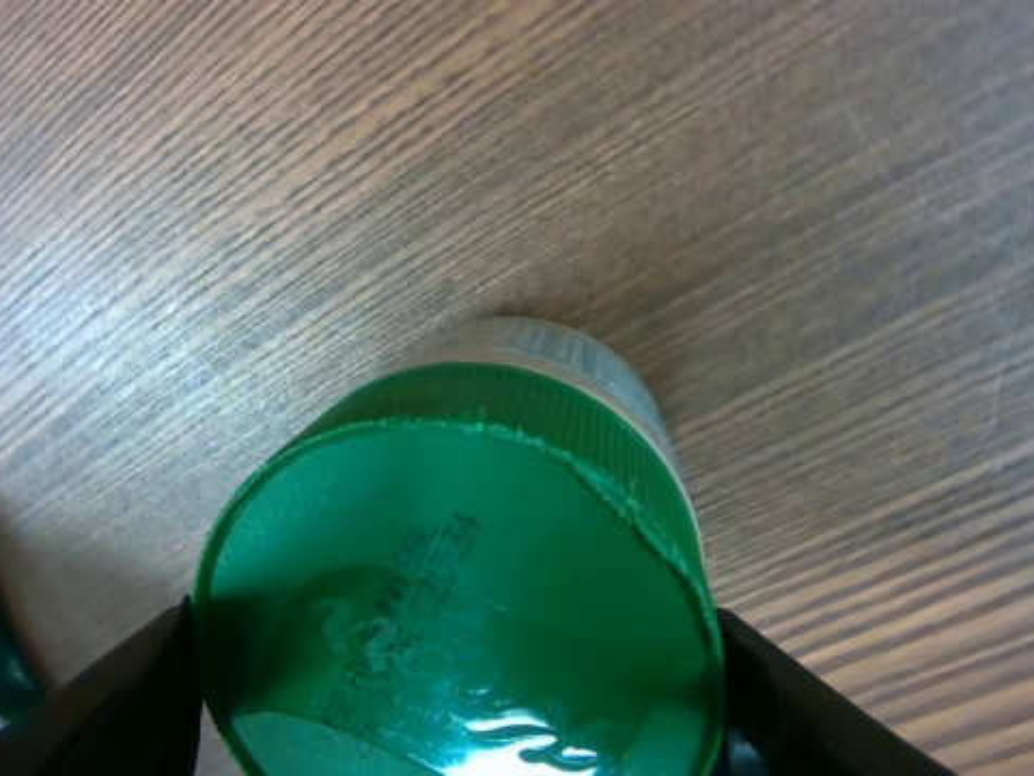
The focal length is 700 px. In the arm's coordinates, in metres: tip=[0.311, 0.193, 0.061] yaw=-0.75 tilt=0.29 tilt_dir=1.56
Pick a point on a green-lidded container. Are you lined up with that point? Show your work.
Green-lidded container: at (455, 624)
Going straight down, the gripper lands at: (450, 643)
Offset right in the image ≈ 0.003 m
Offset up in the image ≈ 0.010 m
Image right, in the arm's axes = (cos(yaw), sin(yaw)) = (cos(-0.75), sin(-0.75)) = (0.732, -0.682)
Image up, in the arm's axes = (-sin(yaw), cos(yaw)) = (0.682, 0.732)
Move = offset right · image right + offset up · image up = 0.003 · (0.732, -0.682) + 0.010 · (0.682, 0.732) = (0.009, 0.005) m
Goal = tip + move = (0.311, 0.193) + (0.009, 0.005) = (0.320, 0.198) m
Length of the move = √(0.009² + 0.005²) = 0.010 m
Lined up (within 0.02 m)? 0.010 < 0.02, so yes
